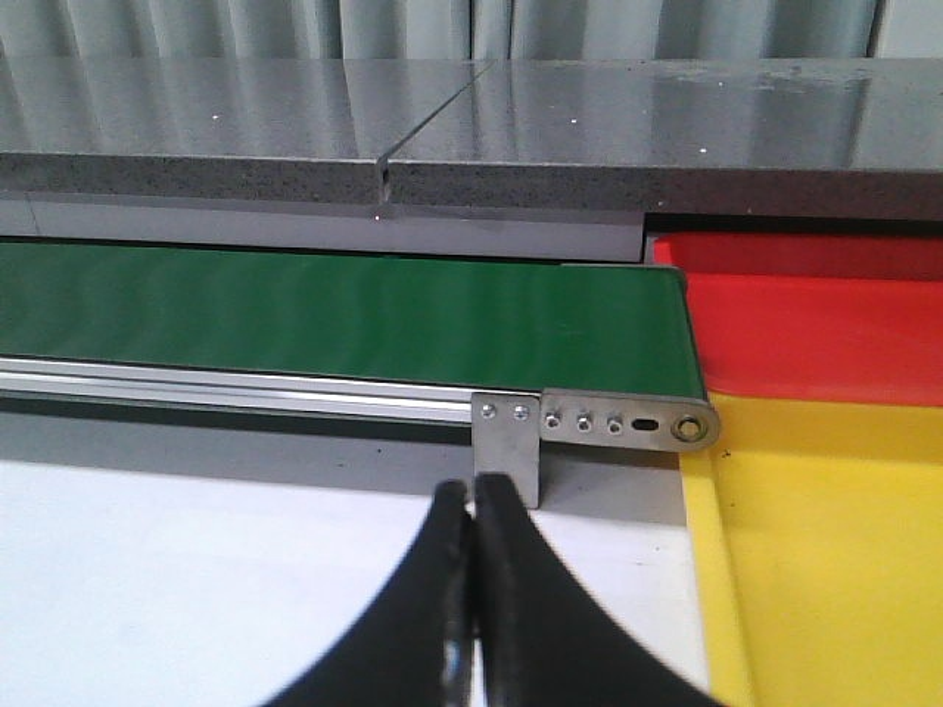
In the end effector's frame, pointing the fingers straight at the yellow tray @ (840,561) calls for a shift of 164 millimetres to the right and 140 millimetres down.
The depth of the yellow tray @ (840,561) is 330 millimetres.
